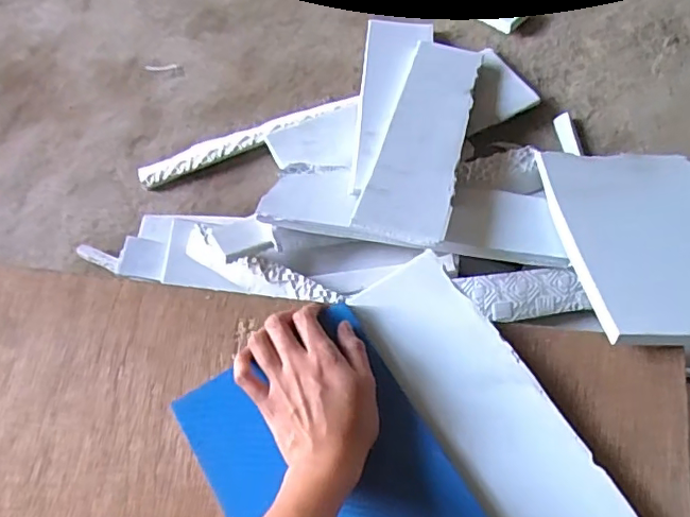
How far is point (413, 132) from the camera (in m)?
0.581
